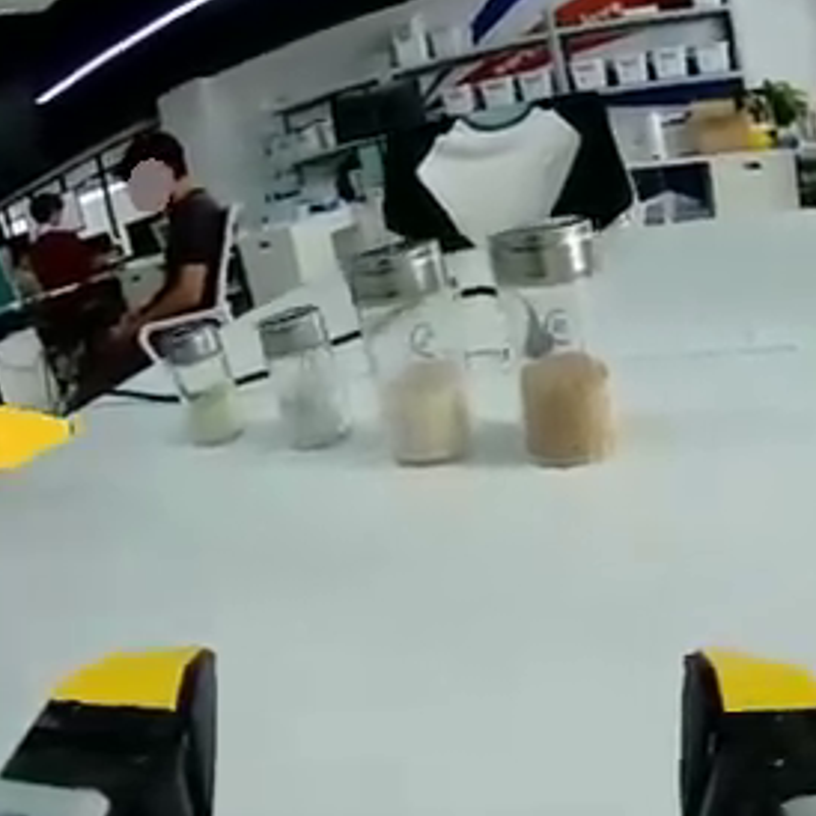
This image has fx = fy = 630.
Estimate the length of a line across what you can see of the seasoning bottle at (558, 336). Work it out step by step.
Real size ≈ 12.9 cm
Endpoints: (538, 223), (582, 464)
Size in pixels = sqrt((582 - 538)^2 + (464 - 223)^2) = 245 px
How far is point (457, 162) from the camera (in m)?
1.195
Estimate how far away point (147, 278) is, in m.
3.715
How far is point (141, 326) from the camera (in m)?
1.855
